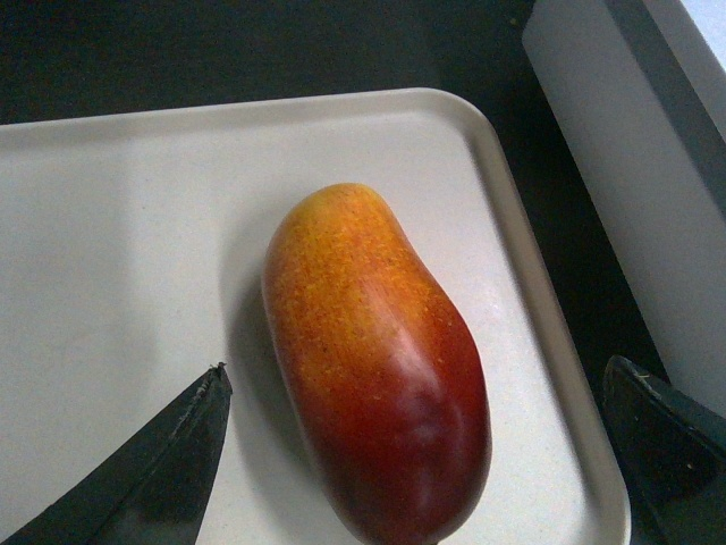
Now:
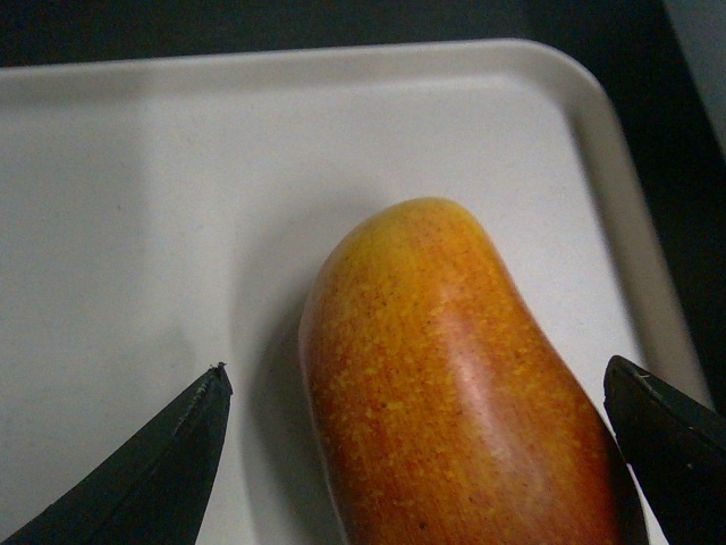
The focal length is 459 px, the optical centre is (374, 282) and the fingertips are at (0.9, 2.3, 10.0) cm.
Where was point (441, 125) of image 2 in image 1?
[372, 145]
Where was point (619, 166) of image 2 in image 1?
[499, 167]
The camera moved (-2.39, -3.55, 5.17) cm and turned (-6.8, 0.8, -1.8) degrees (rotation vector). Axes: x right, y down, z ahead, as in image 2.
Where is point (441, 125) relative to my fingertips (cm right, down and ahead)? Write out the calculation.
Same point in image 1: (372, 145)
Lens distortion: small
Without the rotation = (372, 145) rotated by (6.8, -0.8, 1.8) degrees = (371, 83)
Disparity in x = 371 − 441 = -70 px
Pixels from centre = 371 − 374 = -3 px
Depth = (focal length × move right − pixels from centre × move ahead) ÷ disparity = (459 × (-2.39) − (-3) × 5.17) ÷ (-70) = (-1097.01 − (-15.51)) ÷ (-70) = -1081.5 ÷ (-70) = 15.4 cm
Right of the camera = (x − centre x) × depth ÷ focal length = (441 − 374) × 15.4 ÷ 459 = 2.2 cm
Down from the camera = (y − centre y) × depth ÷ focal length = (125 − 282) × 15.4 ÷ 459 = -5.3 cm
Offset = (right, down, depth) − fingertips = (2.2, -5.3, 15.4) − (0.9, 2.3, 10.0) = (1.3, -7.6, 5.4) cm
Between the fingers? no
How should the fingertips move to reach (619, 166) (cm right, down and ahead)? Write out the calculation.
Same point in image 1: (499, 167)
Lens distortion: small
Without the rotation = (499, 167) rotated by (6.8, -0.8, 1.8) degrees = (501, 112)
Disparity in x = 501 − 619 = -118 px
Pixels from centre = 501 − 374 = 127 px
Depth = (focal length × move right − pixels from centre × move ahead) ÷ disparity = (459 × (-2.39) − 127 × 5.17) ÷ (-118) = (-1097.01 − 656.59) ÷ (-118) = -1753.6 ÷ (-118) = 14.9 cm
Right of the camera = (x − centre x) × depth ÷ focal length = (619 − 374) × 14.9 ÷ 459 = 8.0 cm
Down from the camera = (y − centre y) × depth ÷ focal length = (166 − 282) × 14.9 ÷ 459 = -3.8 cm
Offset = (right, down, depth) − fingertips = (8.0, -3.8, 14.9) − (0.9, 2.3, 10.0) = (7.1, -6.1, 4.9) cm
Between the fingers? no
